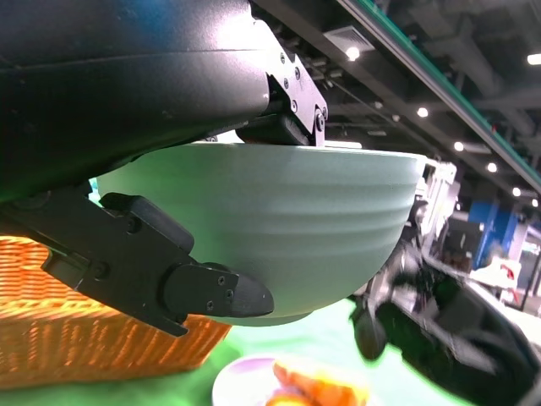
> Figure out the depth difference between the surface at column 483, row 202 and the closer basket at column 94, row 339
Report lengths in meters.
5.472 m
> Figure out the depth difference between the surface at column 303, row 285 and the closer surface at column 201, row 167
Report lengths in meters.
0.027 m
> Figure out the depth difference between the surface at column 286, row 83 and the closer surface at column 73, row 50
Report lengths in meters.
0.067 m
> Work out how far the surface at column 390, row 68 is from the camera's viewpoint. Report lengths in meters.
4.366 m
